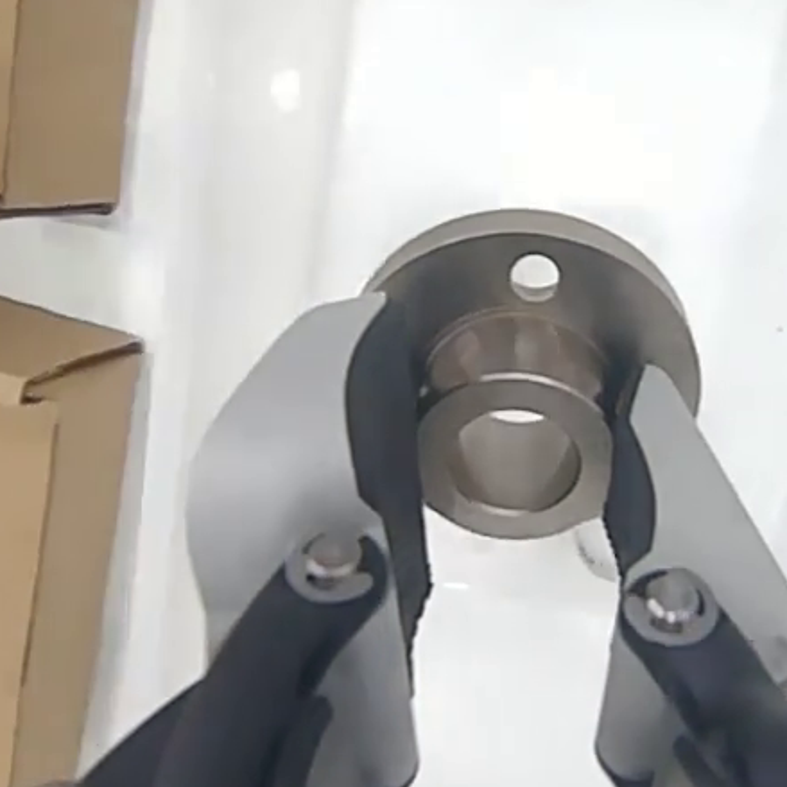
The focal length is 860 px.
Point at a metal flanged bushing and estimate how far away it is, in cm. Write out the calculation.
Position in the image: (533, 312)
Opposite edges: (503, 212), (586, 520)
Size in pixels = √((586 - 503)² + (520 - 212)²) = 319 px
Real size ≈ 4.7 cm
Distance = focal length × real size / size in pixels = 860 × 4.7 / 319 = 12.7 cm
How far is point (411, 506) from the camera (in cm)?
11.0
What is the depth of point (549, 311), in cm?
12.4
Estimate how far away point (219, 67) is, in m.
0.283
